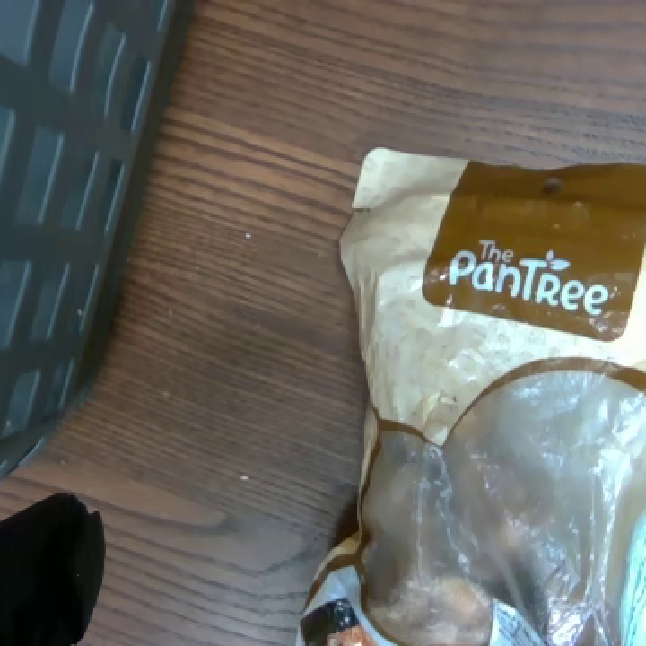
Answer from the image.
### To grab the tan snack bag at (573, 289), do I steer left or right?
right

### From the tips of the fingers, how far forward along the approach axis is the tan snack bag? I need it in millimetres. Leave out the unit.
110

